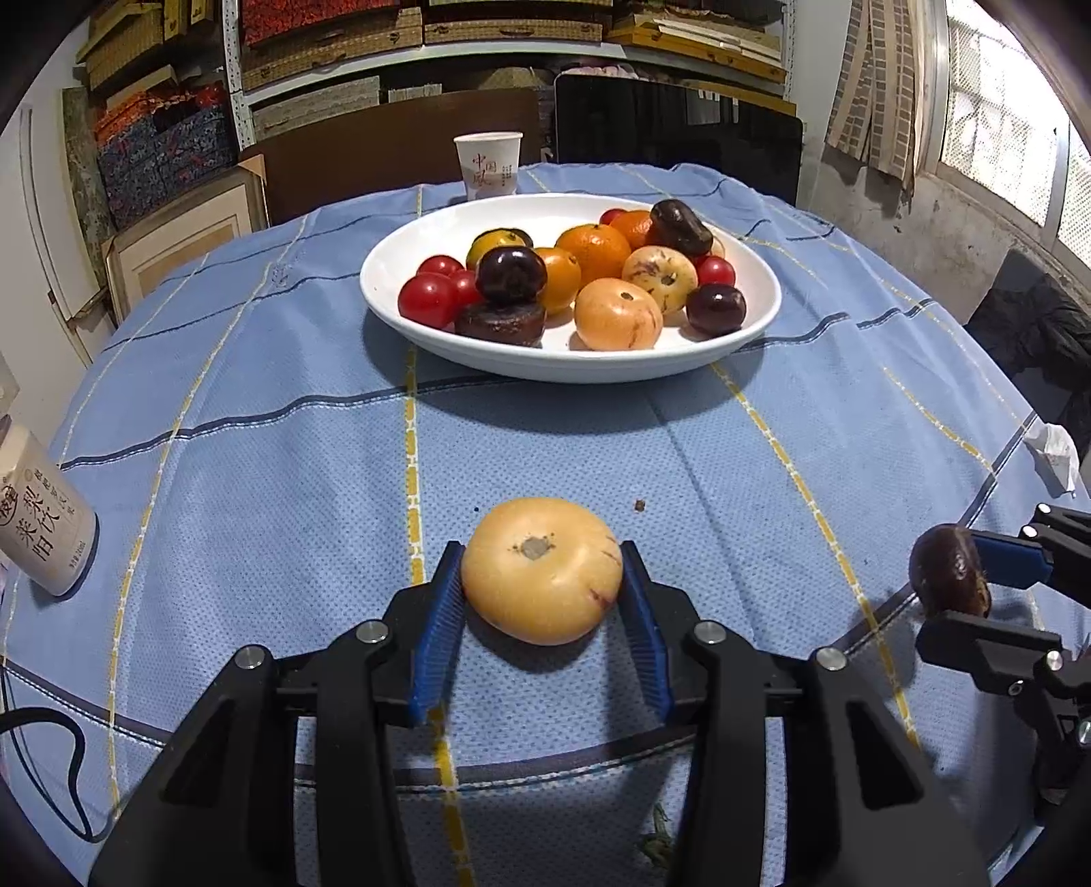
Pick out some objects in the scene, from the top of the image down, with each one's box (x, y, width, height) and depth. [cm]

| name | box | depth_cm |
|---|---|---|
| white paper cup | [453, 132, 69, 69] | 35.0 |
| white oval plate | [360, 194, 422, 189] | 15.0 |
| orange tangerine | [556, 224, 75, 61] | 21.5 |
| red cherry tomato | [417, 255, 47, 22] | 21.4 |
| red cherry tomato | [696, 255, 40, 32] | 22.3 |
| red cherry tomato | [449, 270, 34, 39] | 19.3 |
| red cherry tomato | [398, 272, 62, 57] | 17.3 |

